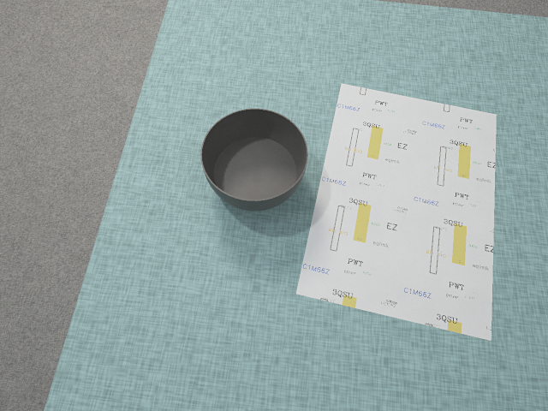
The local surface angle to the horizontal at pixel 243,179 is 0°.
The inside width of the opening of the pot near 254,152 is 11.6 cm.
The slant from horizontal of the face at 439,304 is 0°.
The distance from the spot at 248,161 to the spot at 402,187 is 19.1 cm.
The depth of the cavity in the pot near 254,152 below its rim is 4.6 cm.
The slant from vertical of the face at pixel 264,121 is 7°.
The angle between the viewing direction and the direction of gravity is 24°.
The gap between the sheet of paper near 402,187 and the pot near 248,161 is 2.9 cm.
